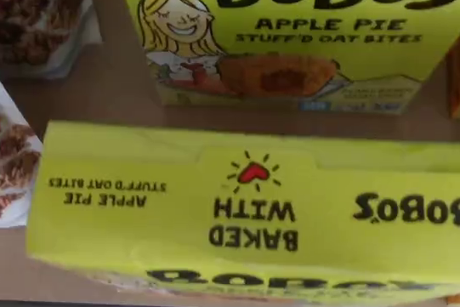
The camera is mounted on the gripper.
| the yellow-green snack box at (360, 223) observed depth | 16.5cm |
